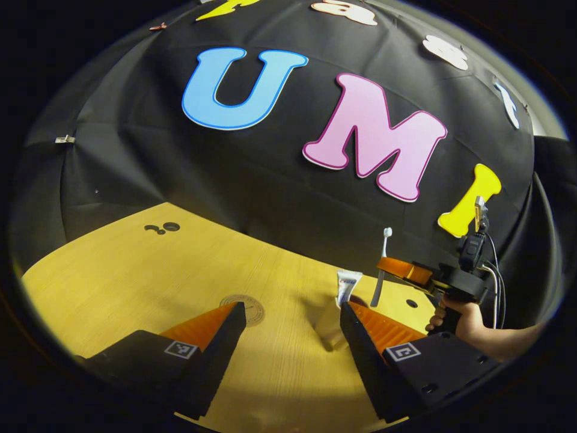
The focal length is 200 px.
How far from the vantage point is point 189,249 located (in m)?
0.45

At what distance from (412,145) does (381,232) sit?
1.033 feet

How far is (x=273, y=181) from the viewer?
1.738ft

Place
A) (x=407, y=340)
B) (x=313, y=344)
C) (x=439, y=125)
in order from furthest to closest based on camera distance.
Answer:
(x=439, y=125)
(x=313, y=344)
(x=407, y=340)

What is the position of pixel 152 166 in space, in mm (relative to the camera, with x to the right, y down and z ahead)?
(-478, -202, 531)

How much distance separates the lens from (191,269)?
0.39 m

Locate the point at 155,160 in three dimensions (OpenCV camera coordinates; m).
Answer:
(-0.459, -0.221, 0.520)

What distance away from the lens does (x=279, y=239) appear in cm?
62.3

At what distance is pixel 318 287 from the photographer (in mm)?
488

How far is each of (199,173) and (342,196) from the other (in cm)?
44.1

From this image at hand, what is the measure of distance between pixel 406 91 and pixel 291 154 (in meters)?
0.41

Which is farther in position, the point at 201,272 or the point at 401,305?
the point at 401,305

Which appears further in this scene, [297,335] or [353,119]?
[353,119]

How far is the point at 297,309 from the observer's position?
1.246 feet

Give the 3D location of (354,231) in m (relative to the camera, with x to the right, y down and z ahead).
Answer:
(0.202, 0.050, 0.560)

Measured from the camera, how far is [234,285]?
0.39m

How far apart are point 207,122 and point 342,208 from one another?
0.48 meters

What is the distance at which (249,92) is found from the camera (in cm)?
40.8

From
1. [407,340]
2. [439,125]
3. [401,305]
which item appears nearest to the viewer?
[407,340]

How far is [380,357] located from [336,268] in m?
0.58

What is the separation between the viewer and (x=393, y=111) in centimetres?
39.6

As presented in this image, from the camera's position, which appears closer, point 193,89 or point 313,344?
point 313,344

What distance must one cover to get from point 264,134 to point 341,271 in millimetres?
420
